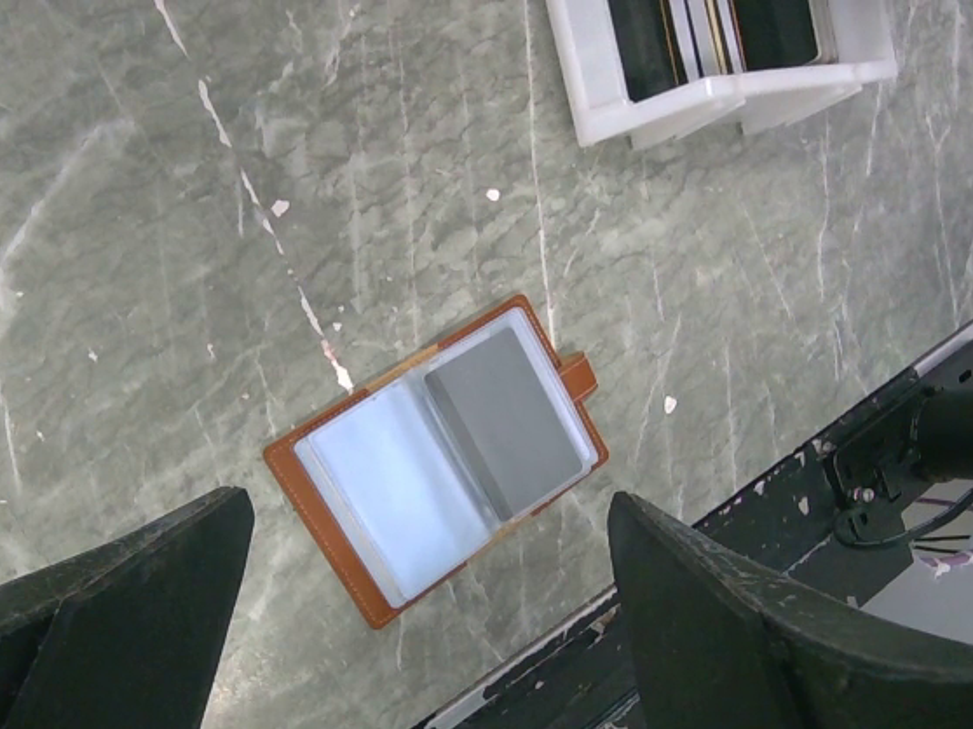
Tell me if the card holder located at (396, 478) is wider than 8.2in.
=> No.
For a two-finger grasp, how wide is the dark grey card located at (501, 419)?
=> 2.2in.
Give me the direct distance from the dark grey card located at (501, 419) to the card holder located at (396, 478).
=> 2.4in.
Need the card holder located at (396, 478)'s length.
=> 6.6in.
